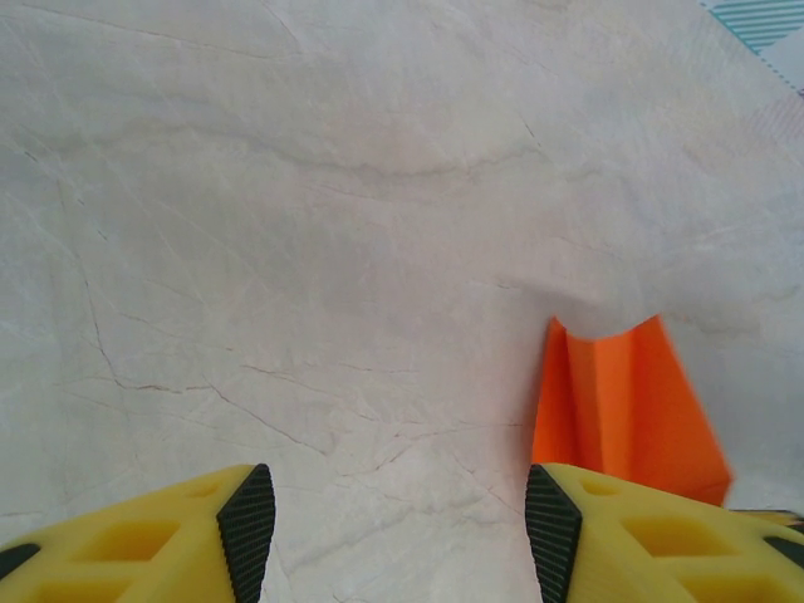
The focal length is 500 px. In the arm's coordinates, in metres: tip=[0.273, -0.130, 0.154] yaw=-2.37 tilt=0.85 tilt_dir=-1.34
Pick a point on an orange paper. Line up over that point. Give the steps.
Orange paper: at (621, 415)
Going straight down, the gripper lands at: (234, 455)
Error right in the picture ≈ 0.225 m
Error up in the picture ≈ 0.017 m
Picture right, in the arm's axes = (cos(yaw), sin(yaw)) = (cos(-2.37), sin(-2.37)) = (-0.717, -0.697)
Picture up, in the arm's axes = (-sin(yaw), cos(yaw)) = (0.697, -0.717)
Move = error right * picture right + error up * picture up = 0.225 * (-0.717, -0.697) + 0.017 * (0.697, -0.717) = (-0.149, -0.169) m
New position = tip + move = (0.273, -0.130) + (-0.149, -0.169) = (0.124, -0.299) m
Length of the move = sqrt((-0.149)^2 + (-0.169)^2) = 0.225 m
Lined up before the move (within 0.02 m)? 0.225 >= 0.02, so no
